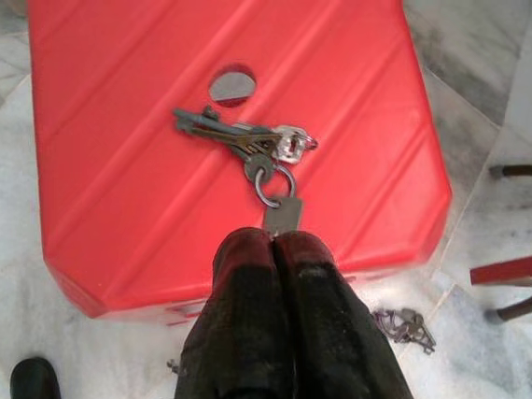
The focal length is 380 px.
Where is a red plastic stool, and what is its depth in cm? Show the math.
Position in the image: (142, 200)
Edge pixels: (38, 161), (441, 161)
Size in pixels = 441 - 38 = 403 px
Physical size: about 26.2 cm
Distance = focal length * physical size / size in pixels = 380 * 26.2 / 403 = 24.7 cm
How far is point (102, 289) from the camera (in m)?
0.225
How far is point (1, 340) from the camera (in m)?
0.630
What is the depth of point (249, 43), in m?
0.257
